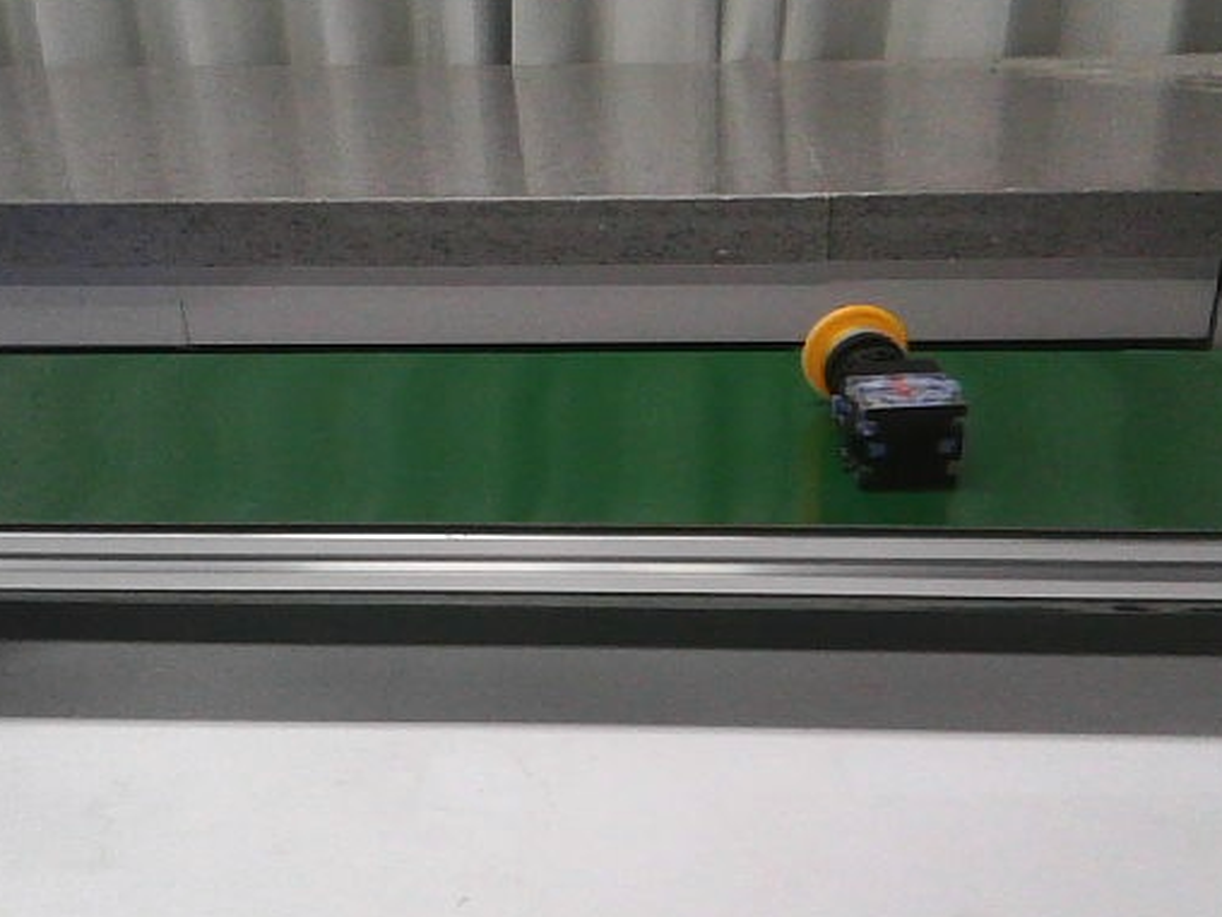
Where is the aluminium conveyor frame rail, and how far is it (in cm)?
(102, 561), 37.4 cm
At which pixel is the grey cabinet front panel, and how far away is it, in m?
(934, 311), 0.680 m
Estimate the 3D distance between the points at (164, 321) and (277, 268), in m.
0.082
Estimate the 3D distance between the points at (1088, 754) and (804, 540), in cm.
10.9
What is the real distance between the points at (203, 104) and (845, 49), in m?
0.704
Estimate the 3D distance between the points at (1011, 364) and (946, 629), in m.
0.113
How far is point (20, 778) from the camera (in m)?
0.358
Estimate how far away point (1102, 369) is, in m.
0.464
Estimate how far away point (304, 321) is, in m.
0.696
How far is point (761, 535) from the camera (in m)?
0.356
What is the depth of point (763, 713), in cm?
38.2
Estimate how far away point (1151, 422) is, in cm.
41.6
